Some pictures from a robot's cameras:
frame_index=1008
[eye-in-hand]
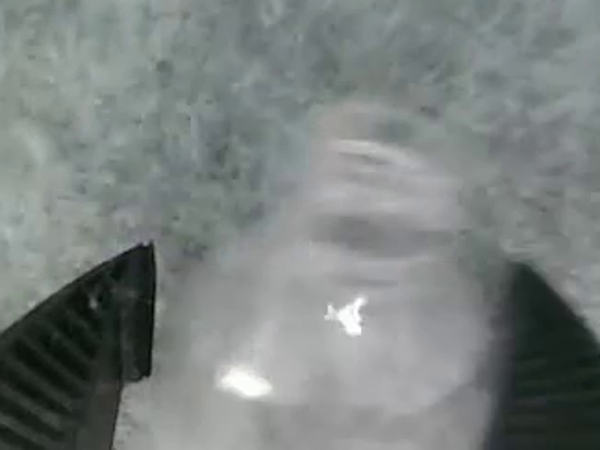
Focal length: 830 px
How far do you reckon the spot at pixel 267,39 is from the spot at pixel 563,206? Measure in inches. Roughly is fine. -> About 2 inches.
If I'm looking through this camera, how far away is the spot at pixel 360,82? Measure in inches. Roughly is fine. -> About 5 inches.
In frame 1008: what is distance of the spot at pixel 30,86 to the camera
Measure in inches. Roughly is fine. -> About 5 inches.
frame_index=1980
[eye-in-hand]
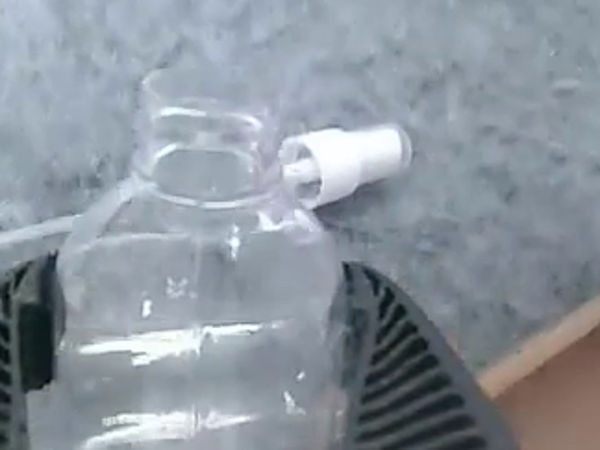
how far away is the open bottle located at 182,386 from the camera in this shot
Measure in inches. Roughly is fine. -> About 5 inches.
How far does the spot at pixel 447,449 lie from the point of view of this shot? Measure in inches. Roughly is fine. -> About 4 inches.
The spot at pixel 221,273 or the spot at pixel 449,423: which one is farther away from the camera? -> The spot at pixel 221,273.
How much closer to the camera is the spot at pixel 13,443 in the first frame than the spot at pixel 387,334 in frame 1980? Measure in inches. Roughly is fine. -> 1 inch.
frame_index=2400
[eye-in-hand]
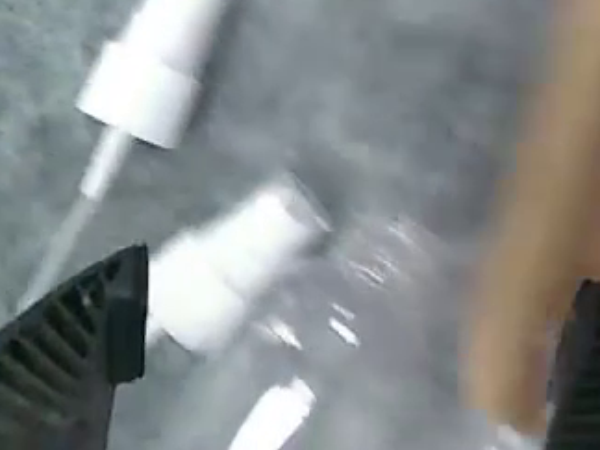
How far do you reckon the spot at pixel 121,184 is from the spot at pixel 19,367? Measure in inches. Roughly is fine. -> About 4 inches.
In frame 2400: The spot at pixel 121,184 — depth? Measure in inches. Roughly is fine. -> About 8 inches.
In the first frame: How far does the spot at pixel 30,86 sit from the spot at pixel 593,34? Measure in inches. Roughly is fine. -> About 3 inches.
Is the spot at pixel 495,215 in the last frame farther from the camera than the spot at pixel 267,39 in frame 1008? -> Yes.
